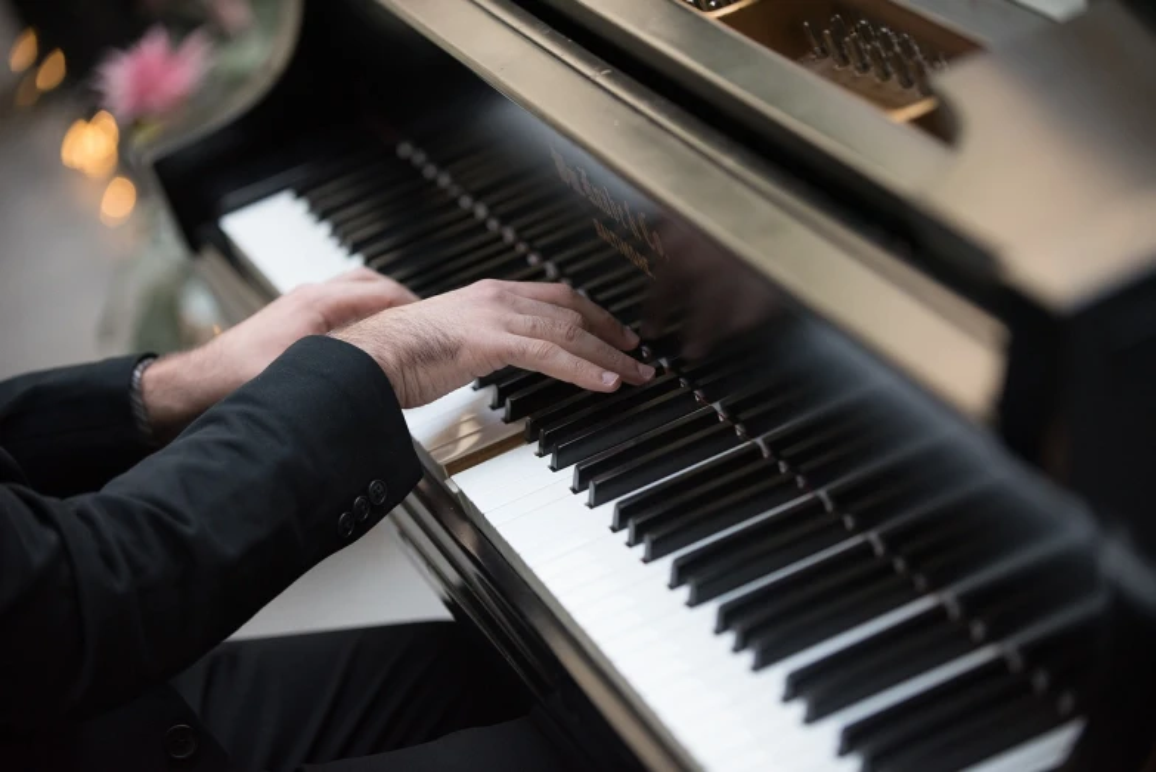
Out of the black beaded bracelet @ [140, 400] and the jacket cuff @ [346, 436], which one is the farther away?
The black beaded bracelet
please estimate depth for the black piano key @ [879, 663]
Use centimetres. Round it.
93 centimetres
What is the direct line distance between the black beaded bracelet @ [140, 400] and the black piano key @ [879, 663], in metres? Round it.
0.56 metres
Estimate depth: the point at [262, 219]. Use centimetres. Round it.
140 centimetres
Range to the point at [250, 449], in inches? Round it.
40 inches
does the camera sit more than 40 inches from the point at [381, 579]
Yep
